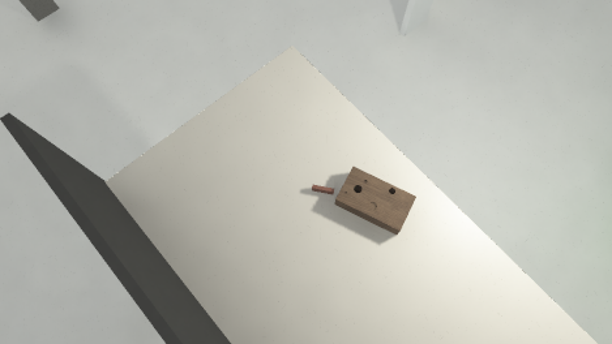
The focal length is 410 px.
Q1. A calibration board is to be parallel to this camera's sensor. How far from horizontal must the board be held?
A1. 21 degrees.

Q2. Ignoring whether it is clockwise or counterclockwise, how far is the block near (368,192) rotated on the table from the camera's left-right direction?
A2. 28 degrees.

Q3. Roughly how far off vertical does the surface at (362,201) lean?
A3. 89 degrees.

